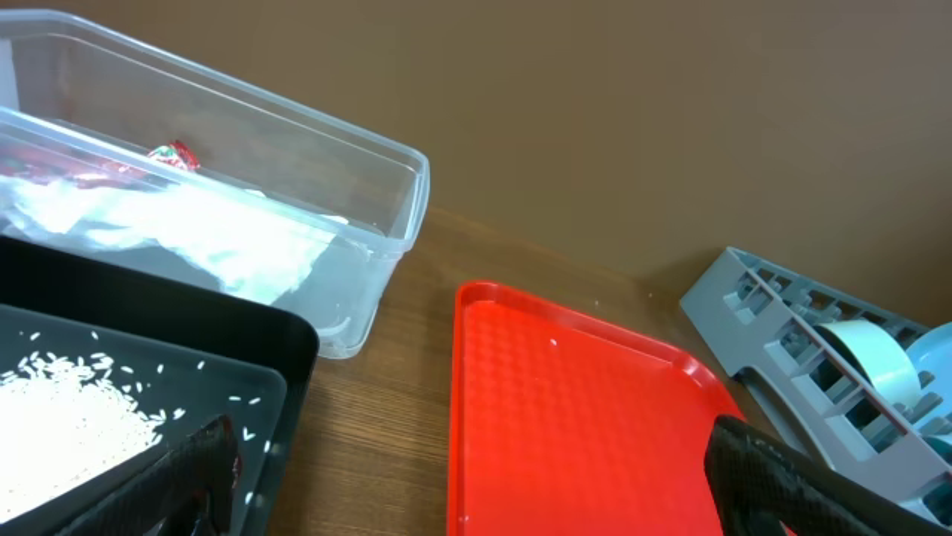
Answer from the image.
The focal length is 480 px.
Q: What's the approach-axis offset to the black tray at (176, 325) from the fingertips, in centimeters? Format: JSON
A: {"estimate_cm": 16.9}
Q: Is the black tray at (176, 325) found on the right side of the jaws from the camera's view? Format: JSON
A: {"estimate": false}
